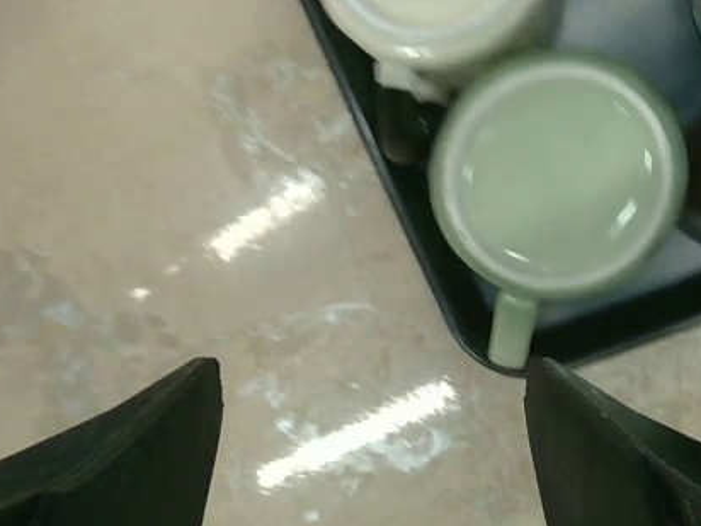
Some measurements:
Q1. Which way should the pale green ceramic mug slide to get farther from the centre of the photo, right or left?
A1. right

Q2. If you covered the right half of this photo with your hand, would most of the pale green ceramic mug still be visible?
A2. no

